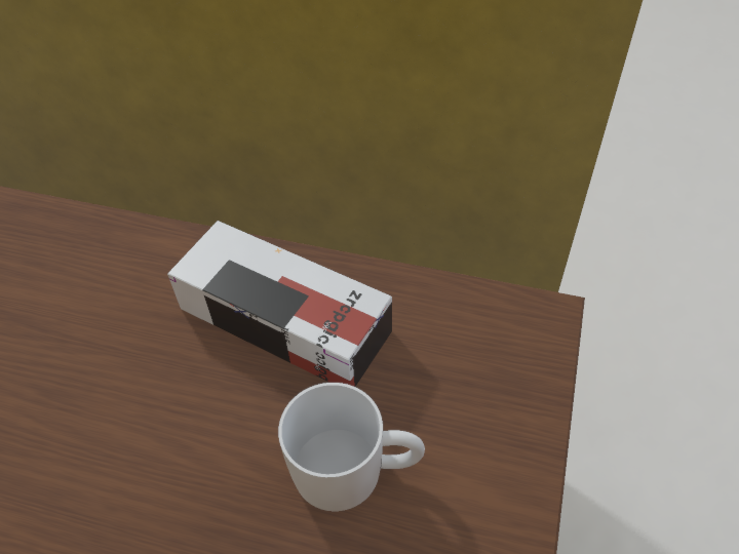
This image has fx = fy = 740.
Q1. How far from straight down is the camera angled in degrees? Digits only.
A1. 39

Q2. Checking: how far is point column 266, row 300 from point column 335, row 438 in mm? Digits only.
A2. 121

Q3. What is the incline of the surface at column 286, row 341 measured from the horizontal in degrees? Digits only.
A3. 90

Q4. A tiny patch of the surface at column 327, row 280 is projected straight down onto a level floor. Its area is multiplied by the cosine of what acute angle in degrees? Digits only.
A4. 0

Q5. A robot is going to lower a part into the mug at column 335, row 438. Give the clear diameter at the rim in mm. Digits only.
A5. 66

